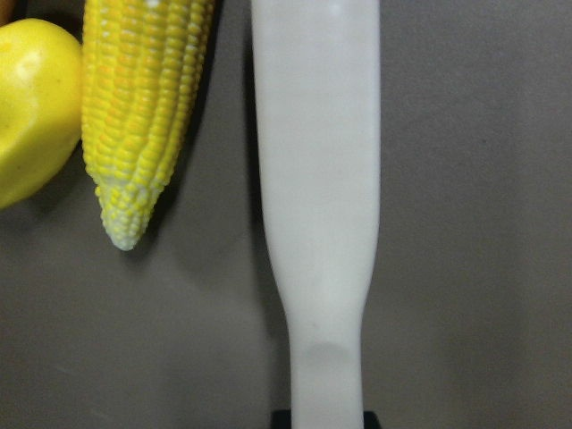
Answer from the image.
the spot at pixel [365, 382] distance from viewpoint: 20 cm
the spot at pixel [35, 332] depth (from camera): 24 cm
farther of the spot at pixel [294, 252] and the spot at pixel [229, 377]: the spot at pixel [229, 377]
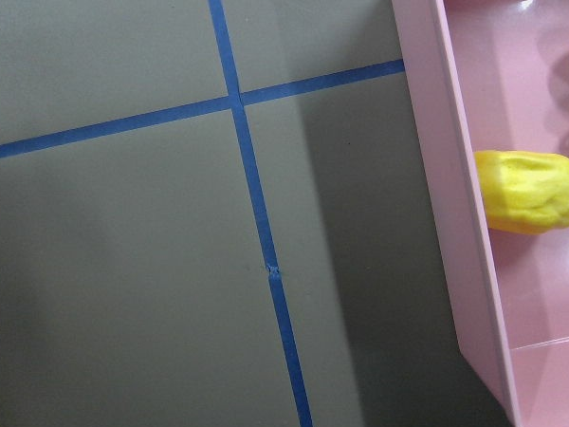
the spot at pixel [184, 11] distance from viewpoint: 34 cm
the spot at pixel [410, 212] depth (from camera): 34 cm
